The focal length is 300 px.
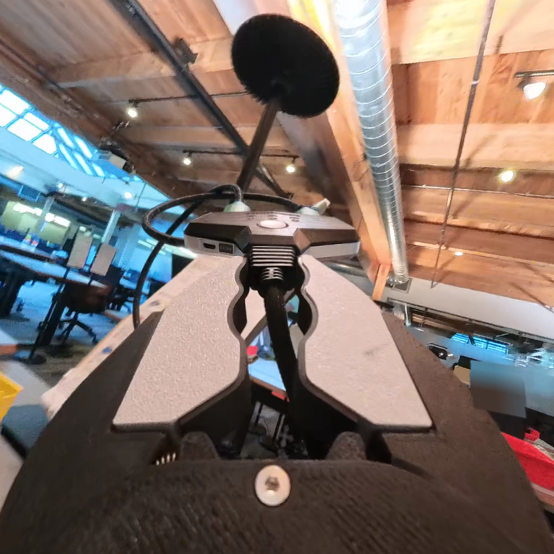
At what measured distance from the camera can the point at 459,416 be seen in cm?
6.6

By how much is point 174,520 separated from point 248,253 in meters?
0.105

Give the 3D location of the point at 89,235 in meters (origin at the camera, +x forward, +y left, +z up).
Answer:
(2.867, 1.830, 0.404)

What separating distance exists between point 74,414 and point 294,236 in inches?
4.24

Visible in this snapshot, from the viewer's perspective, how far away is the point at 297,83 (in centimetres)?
105.8

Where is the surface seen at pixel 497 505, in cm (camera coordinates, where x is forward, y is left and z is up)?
(5.2, -3.8, -3.9)

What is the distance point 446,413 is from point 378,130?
2.623 meters

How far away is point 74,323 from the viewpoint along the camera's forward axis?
353.6cm

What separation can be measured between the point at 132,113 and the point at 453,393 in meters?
5.494

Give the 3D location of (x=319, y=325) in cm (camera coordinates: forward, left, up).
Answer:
(8.9, -1.3, -1.4)

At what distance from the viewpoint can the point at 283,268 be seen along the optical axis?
12.8 cm

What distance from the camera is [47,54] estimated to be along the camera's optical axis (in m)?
4.072

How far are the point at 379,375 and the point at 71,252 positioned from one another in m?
3.276

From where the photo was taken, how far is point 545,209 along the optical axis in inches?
141.27

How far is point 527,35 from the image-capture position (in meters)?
1.755

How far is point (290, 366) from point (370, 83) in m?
2.254

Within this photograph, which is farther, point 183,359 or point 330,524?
point 183,359

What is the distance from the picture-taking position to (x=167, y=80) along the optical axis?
147.70 inches

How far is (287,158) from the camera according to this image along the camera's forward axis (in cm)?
463.8
